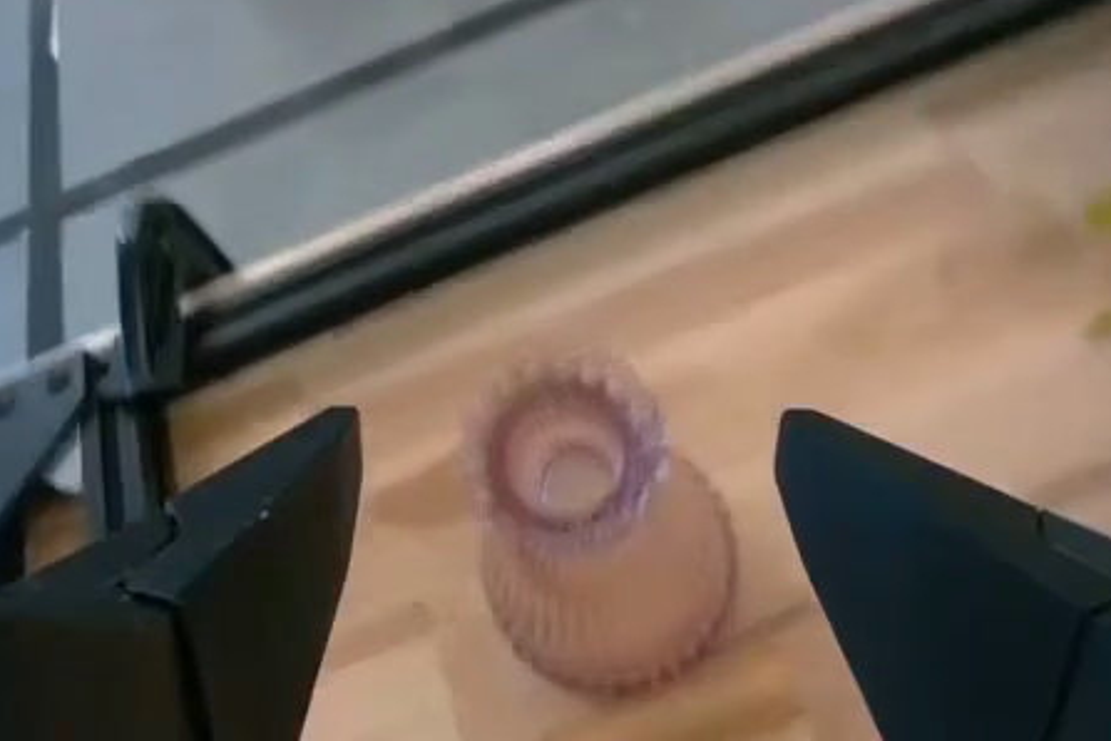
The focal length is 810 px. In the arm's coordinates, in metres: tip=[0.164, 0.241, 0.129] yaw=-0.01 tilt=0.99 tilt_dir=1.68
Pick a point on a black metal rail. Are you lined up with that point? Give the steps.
Black metal rail: pixel (694, 142)
Where the gripper would land if it went straight down: (594, 525)
Offset right in the picture ≈ 0.036 m
Offset up in the picture ≈ 0.132 m
Picture right, in the arm's axes = (cos(yaw), sin(yaw)) = (cos(-0.01), sin(-0.01)) = (1.000, -0.010)
Picture up, in the arm's axes = (-sin(yaw), cos(yaw)) = (0.010, 1.000)
Move = offset right × picture right + offset up × picture up = 0.036 × (1.000, -0.010) + 0.132 × (0.010, 1.000) = (0.037, 0.132) m
New position = tip + move = (0.164, 0.241) + (0.037, 0.132) = (0.201, 0.373) m
Distance to move = √(0.037² + 0.132²) = 0.137 m
Lined up (within 0.02 m)? 0.137 ≥ 0.02, so no
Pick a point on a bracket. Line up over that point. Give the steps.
Bracket: pixel (23, 443)
Where the gripper would land if it went straight down: (594, 525)
Offset right in the picture ≈ -0.155 m
Offset up in the picture ≈ 0.047 m
Picture right, in the arm's axes = (cos(yaw), sin(yaw)) = (cos(-0.01), sin(-0.01)) = (1.000, -0.010)
Picture up, in the arm's axes = (-sin(yaw), cos(yaw)) = (0.010, 1.000)
Move = offset right × picture right + offset up × picture up = -0.155 × (1.000, -0.010) + 0.047 × (0.010, 1.000) = (-0.155, 0.049) m
New position = tip + move = (0.164, 0.241) + (-0.155, 0.049) = (0.009, 0.290) m
Distance to move = √((-0.155)² + 0.049²) = 0.163 m
Lined up already (within 0.02 m)? 0.163 ≥ 0.02, so no
